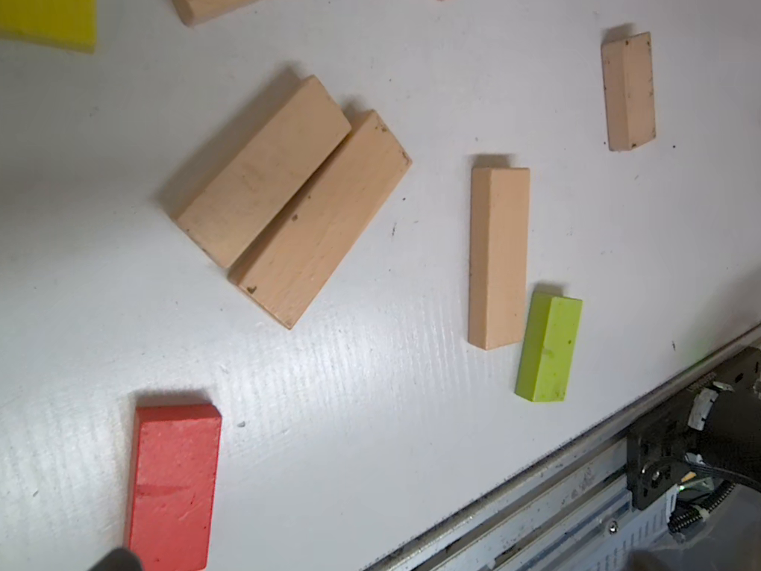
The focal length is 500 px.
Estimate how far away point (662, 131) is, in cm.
33.8
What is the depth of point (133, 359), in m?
0.184
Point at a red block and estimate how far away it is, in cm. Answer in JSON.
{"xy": [178, 433], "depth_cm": 18.3}
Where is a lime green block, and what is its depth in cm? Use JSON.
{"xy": [551, 330], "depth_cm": 28.9}
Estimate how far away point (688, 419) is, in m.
0.400
